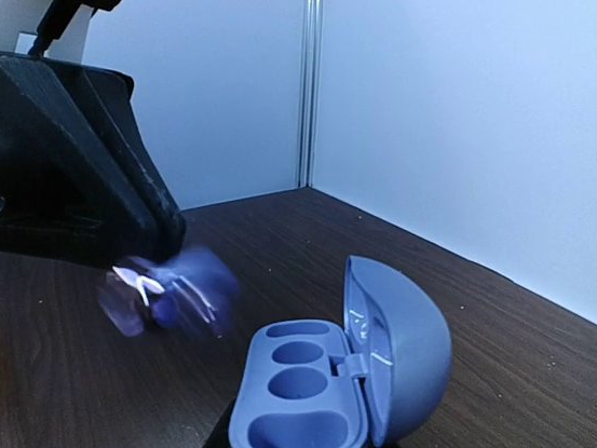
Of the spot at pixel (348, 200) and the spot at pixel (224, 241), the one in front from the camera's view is the spot at pixel (224, 241).
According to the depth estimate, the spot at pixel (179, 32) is 0.604 m from the camera.
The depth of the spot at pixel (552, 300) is 0.449 m.
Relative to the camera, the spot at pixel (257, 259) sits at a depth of 0.530 m.
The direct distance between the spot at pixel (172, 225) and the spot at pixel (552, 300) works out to 0.557 m.
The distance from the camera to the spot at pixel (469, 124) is 0.538 m.
